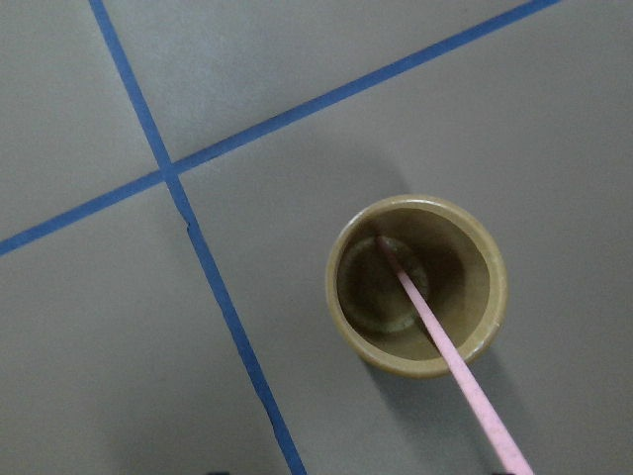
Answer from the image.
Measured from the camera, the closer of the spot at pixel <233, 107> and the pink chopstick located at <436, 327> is the pink chopstick located at <436, 327>.
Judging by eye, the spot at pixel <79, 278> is 33.0cm from the camera.
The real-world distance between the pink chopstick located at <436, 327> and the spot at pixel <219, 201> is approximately 18.4cm.
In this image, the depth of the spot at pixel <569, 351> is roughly 32.7cm.
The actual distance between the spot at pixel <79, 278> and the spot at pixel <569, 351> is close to 35.7cm.
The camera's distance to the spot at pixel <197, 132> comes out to 33.9cm.
